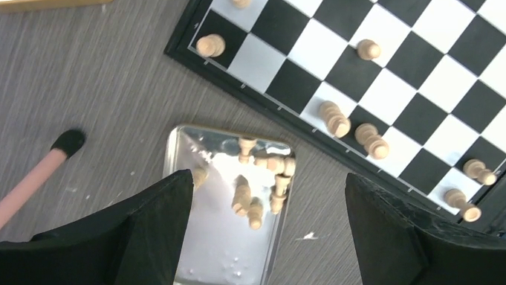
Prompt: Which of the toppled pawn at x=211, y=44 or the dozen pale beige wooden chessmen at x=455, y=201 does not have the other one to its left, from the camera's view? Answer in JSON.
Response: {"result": "the toppled pawn"}

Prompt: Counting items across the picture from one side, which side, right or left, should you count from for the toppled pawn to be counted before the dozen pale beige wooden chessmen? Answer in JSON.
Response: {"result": "left"}

